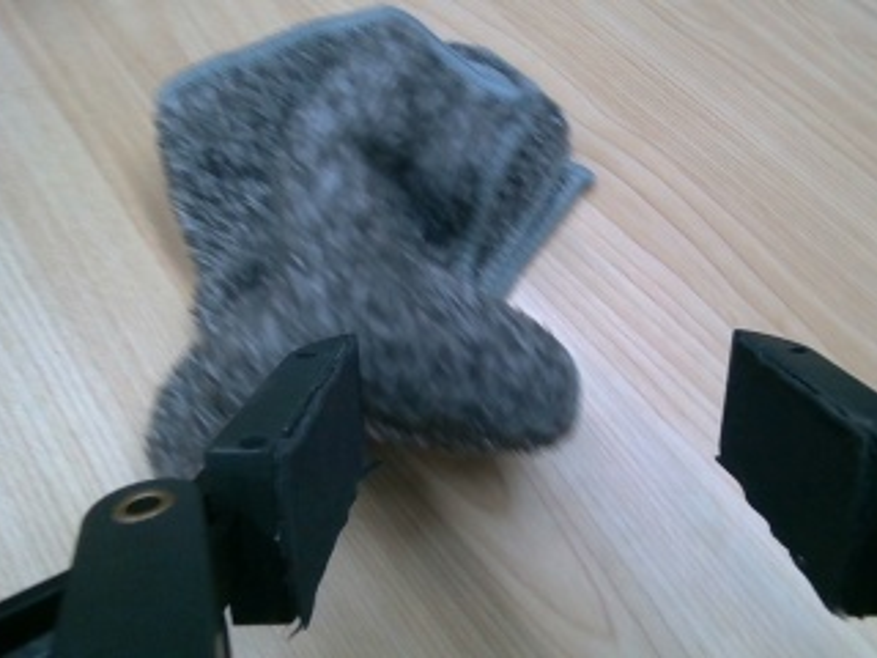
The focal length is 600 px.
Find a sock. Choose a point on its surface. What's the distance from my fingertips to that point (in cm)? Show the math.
Where the fingertips would meet: pixel (542, 363), depth ≈ 11.2 cm
Sock: pixel (368, 248), depth ≈ 14.0 cm
Ahead = object depth - fingertip depth = 14.0 - 11.2 = 2.8 cm
Right of the fingertips ≈ -3.9 cm
Down from the fingertips ≈ -2.5 cm
Distance = √(ahead² + right² + down²) = √(2.8² + (-3.9)² + (-2.5)²) = 5.4 cm
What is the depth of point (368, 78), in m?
0.170
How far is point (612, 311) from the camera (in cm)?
19.7
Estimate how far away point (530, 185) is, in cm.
19.8
